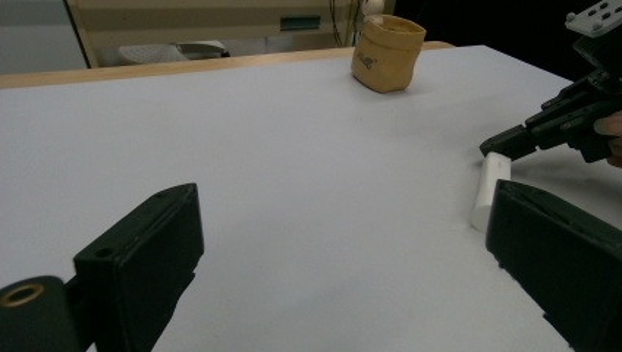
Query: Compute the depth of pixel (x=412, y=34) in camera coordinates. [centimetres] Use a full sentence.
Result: Measured from the camera, pixel (x=412, y=34) is 36.7 centimetres away.
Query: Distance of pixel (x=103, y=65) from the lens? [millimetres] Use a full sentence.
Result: The range from the camera to pixel (x=103, y=65) is 1263 millimetres.
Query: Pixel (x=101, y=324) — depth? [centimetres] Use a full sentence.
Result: Pixel (x=101, y=324) has a depth from the camera of 6.1 centimetres.
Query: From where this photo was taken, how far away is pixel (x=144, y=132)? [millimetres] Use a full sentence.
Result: The distance from the camera to pixel (x=144, y=132) is 297 millimetres.
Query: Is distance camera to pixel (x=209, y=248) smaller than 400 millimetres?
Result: yes
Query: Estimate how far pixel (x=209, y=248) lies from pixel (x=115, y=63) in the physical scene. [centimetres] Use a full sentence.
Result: The vector from pixel (x=115, y=63) to pixel (x=209, y=248) has a length of 194.3 centimetres.
